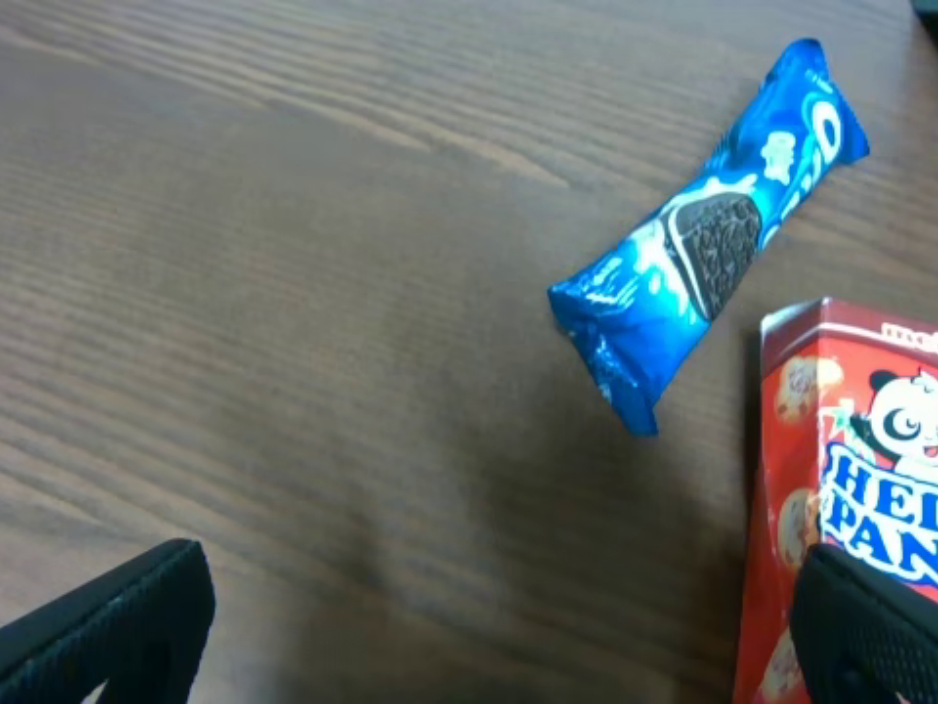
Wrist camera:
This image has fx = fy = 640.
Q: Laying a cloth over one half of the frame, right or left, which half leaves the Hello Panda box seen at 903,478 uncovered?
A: Left.
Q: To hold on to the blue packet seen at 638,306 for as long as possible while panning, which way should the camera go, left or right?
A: Right.
